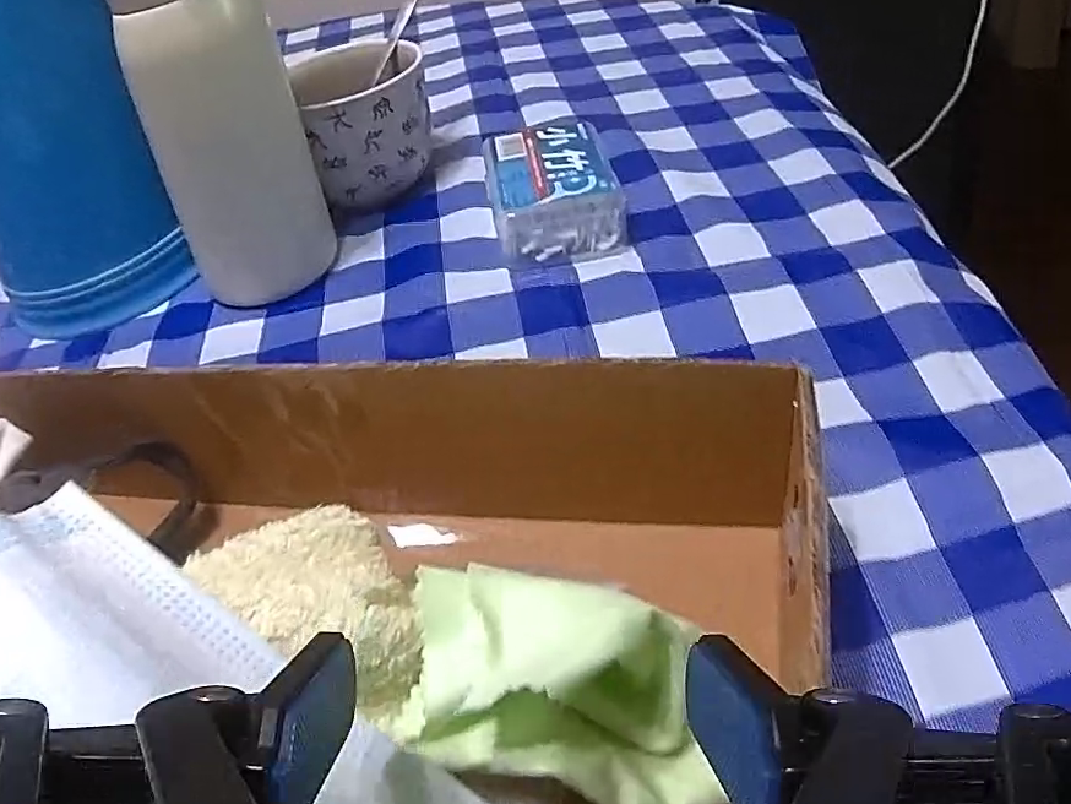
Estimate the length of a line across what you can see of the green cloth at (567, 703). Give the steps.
True span ~ 4.5 cm
Edges: (555, 776), (589, 584)
Span in pixels = sqrt((589 - 555)**2 + (776 - 584)**2) = 195 px
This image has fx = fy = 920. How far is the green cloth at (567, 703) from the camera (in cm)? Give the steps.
Depth = focal length * true span / span in pixels = 920 * 4.5 / 195 = 21.2 cm
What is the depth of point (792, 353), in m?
0.334
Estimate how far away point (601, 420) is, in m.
0.254
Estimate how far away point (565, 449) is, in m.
0.264
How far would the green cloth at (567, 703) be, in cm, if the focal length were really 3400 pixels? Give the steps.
Depth = focal length * true span / span in pixels = 3400 * 4.5 / 195 = 78.5 cm
